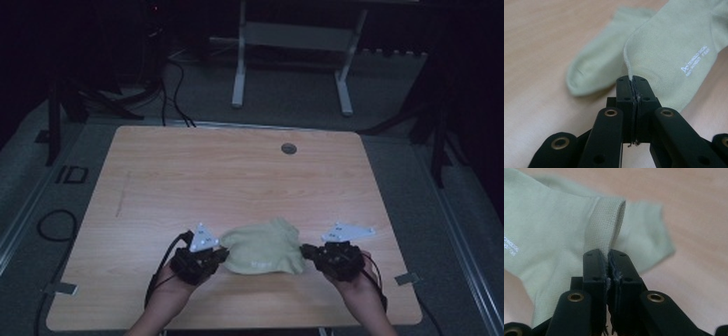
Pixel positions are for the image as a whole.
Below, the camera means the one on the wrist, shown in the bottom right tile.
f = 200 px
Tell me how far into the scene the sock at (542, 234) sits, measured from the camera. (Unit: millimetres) Roughly 155 millimetres.
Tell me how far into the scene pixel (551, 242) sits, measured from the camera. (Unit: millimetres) Roughly 152 millimetres.
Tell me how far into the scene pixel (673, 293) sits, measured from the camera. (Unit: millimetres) Roughly 197 millimetres.
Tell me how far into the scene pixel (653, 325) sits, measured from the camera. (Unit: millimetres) Roughly 64 millimetres.
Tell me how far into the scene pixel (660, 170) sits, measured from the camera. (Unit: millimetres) Roughly 292 millimetres.
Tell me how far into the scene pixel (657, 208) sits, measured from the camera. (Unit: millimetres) Roughly 254 millimetres.
